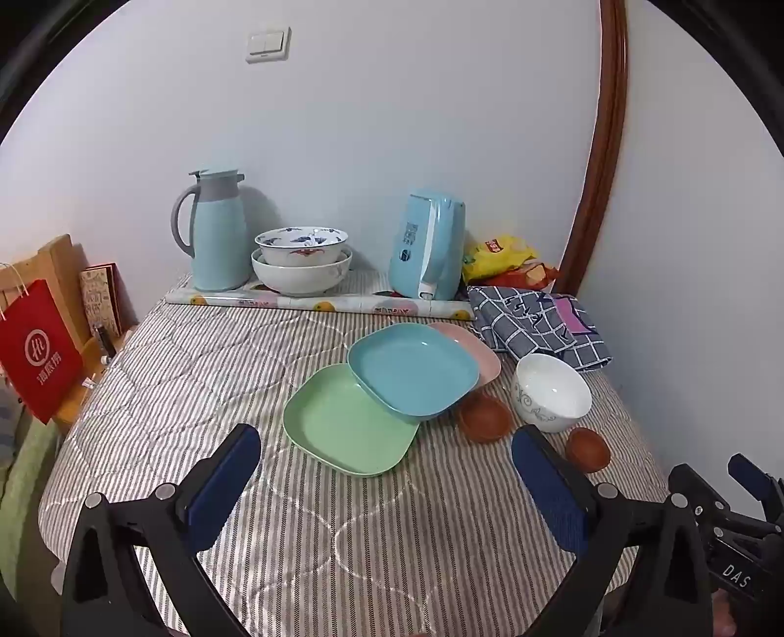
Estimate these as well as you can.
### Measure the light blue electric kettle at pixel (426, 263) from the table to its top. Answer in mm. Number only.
203

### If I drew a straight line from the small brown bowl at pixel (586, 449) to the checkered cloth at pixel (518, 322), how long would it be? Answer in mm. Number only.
241

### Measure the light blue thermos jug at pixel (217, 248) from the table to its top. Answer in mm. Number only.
225

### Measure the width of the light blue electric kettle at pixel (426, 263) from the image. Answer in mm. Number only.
130

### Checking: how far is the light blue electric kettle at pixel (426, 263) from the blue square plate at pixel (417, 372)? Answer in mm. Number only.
223

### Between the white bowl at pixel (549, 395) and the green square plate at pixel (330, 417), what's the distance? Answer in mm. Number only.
305

